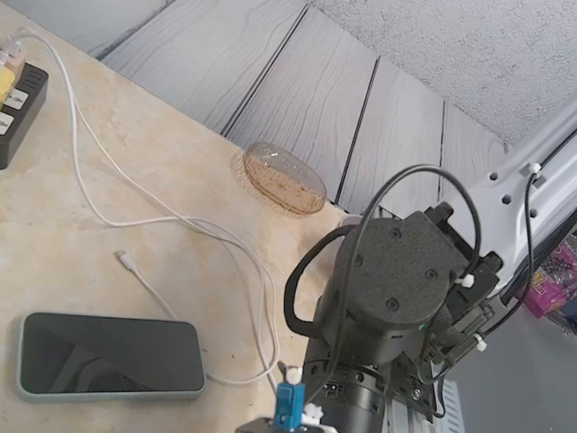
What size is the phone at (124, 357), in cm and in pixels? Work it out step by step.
Real size ≈ 14.3 cm
Edges: (19, 357), (201, 357)
Size in pixels = 201 - 19 = 182 px
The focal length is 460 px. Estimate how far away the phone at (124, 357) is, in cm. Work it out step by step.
Distance from the camera = focal length × real size / size in pixels = 460 × 14.3 / 182 = 36.1 cm
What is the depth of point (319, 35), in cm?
68.3
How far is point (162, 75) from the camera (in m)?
0.713
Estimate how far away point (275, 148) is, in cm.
73.7
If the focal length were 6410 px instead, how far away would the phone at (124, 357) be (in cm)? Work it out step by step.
Distance from the camera = focal length × real size / size in pixels = 6410 × 14.3 / 182 = 503.6 cm
